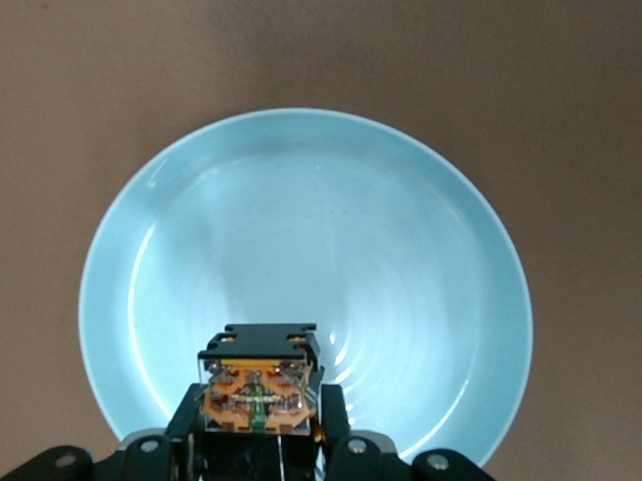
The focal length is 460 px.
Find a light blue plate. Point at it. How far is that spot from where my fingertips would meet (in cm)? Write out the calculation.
Where the fingertips would meet: pixel (264, 425), depth ≈ 16.4 cm
Light blue plate: pixel (282, 215), depth ≈ 19.2 cm
Ahead = object depth - fingertip depth = 19.2 - 16.4 = 2.8 cm
Right of the fingertips ≈ 0.6 cm
Down from the fingertips ≈ -7.8 cm
Total distance = √(ahead² + right² + down²) = √(2.8² + 0.6² + (-7.8)²) = 8.3 cm
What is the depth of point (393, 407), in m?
0.20
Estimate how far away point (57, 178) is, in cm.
20.6
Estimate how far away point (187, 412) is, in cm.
13.9
